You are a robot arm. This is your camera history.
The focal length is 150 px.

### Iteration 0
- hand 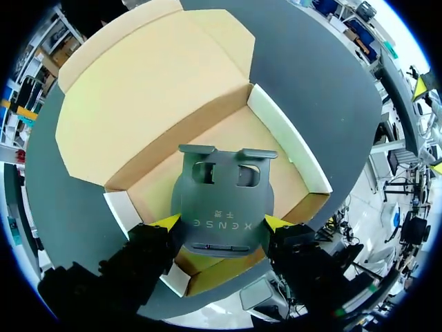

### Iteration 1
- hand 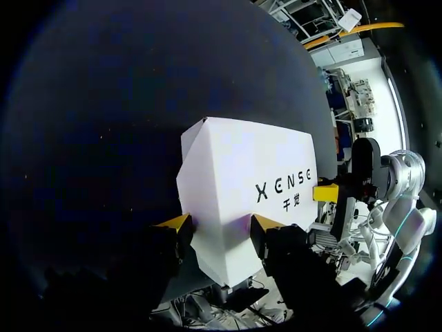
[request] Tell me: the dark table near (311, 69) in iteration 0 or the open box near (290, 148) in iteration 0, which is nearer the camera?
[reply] the open box
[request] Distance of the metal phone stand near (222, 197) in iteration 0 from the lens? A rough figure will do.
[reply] 9 centimetres
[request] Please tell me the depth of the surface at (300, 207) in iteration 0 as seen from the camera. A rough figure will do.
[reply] 15 centimetres
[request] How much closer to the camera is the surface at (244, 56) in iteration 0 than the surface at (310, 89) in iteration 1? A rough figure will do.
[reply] 23 centimetres
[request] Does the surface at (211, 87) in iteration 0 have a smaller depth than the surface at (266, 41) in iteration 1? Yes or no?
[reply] yes
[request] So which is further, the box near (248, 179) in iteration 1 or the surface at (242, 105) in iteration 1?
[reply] the surface at (242, 105) in iteration 1
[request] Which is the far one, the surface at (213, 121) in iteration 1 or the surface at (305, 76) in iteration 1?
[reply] the surface at (305, 76) in iteration 1
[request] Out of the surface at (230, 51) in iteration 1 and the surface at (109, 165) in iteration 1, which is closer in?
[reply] the surface at (109, 165) in iteration 1
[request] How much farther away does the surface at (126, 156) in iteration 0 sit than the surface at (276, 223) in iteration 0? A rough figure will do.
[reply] 3 centimetres
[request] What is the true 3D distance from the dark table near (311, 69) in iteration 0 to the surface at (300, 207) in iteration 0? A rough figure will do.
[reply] 23 centimetres
